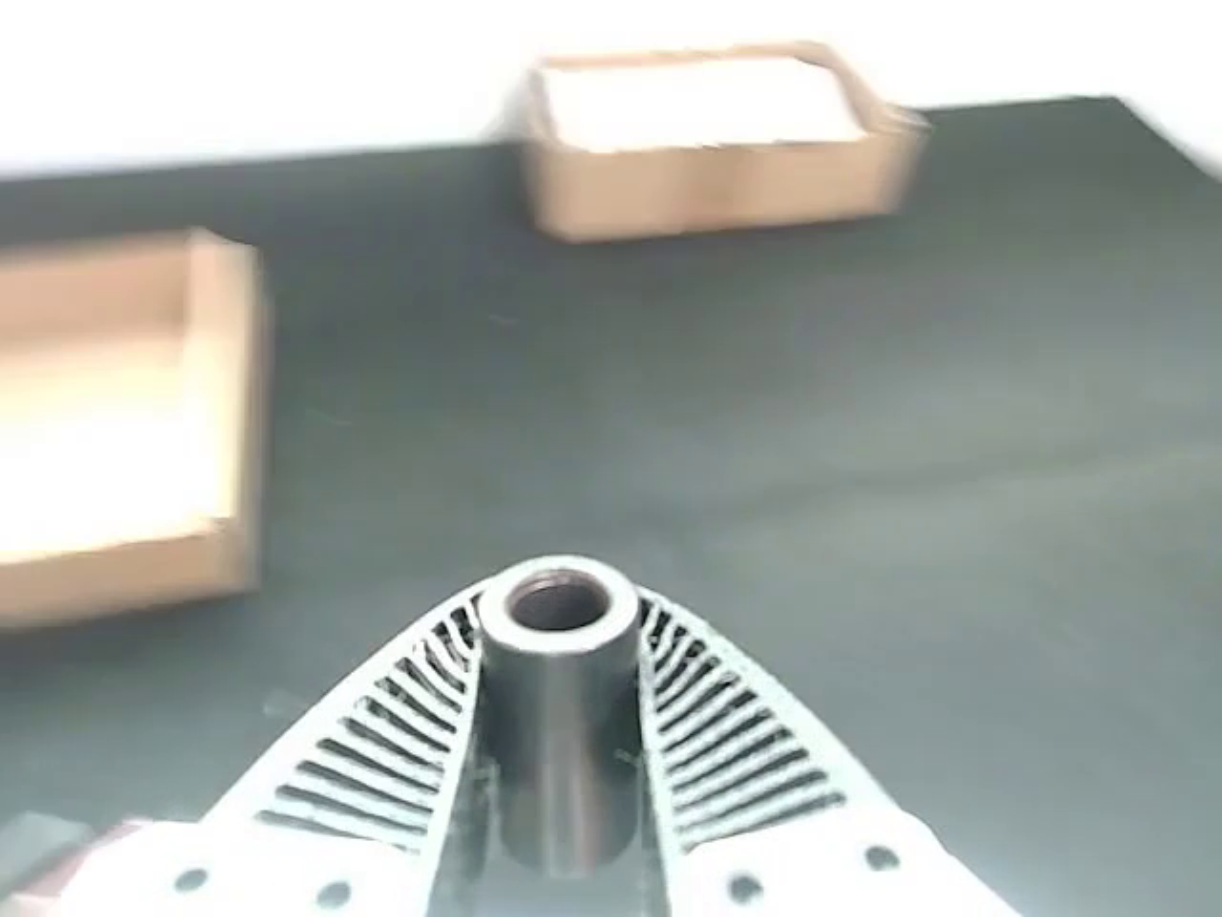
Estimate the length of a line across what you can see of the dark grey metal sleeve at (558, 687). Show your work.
Real span ≈ 4.2 cm
Opposite edges: (558, 556), (558, 875)
Span in the image = 875 − 556 = 319 px
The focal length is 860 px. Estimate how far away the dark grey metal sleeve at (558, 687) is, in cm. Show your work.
Distance = focal length × real span / span in the image = 860 × 4.2 / 319 = 11.3 cm
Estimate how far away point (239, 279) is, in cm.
43.6
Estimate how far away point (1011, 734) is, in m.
0.29
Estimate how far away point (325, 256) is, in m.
0.48
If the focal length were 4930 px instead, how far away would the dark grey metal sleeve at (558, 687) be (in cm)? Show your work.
Distance = focal length × real span / span in the image = 4930 × 4.2 / 319 = 64.9 cm
